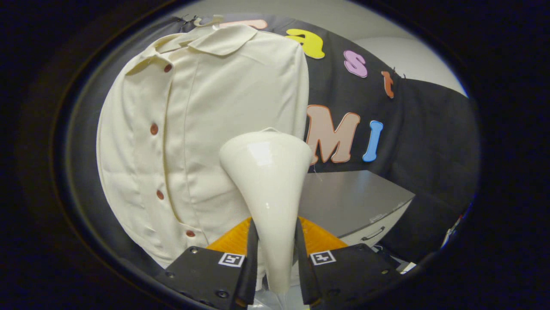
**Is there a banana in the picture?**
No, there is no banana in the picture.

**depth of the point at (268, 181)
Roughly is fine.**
134 mm

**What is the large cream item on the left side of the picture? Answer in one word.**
Shirt

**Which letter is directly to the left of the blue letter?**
The letter M

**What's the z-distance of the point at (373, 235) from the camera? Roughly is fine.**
287 mm

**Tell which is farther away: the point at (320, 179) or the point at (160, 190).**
the point at (320, 179)

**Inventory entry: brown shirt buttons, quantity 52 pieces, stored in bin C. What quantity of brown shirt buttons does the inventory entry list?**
52 pieces

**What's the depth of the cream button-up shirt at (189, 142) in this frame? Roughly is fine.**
144 mm

